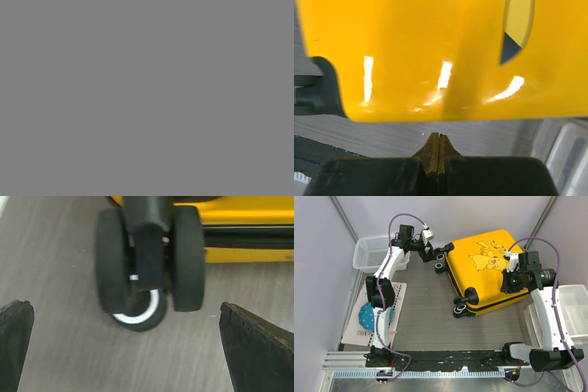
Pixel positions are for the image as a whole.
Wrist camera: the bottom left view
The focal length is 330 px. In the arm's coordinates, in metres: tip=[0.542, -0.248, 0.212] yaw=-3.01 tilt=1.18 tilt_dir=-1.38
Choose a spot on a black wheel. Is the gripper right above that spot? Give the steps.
Black wheel: at (148, 271)
Going straight down, the gripper lands at: (124, 309)
Gap right in the picture ≈ 0.011 m
Gap up in the picture ≈ 0.017 m
Picture right, in the arm's axes = (cos(yaw), sin(yaw)) = (cos(-3.01), sin(-3.01)) = (-0.991, -0.131)
Picture up, in the arm's axes = (-sin(yaw), cos(yaw)) = (0.131, -0.991)
Move = gap right · picture right + gap up · picture up = 0.011 · (-0.991, -0.131) + 0.017 · (0.131, -0.991) = (-0.009, -0.018) m
New position = tip + move = (0.542, -0.248) + (-0.009, -0.018) = (0.533, -0.266) m
Distance to move = √((-0.009)² + (-0.018)²) = 0.02012 m
Lined up (within 0.02 m)? 0.02012 ≥ 0.02, so no
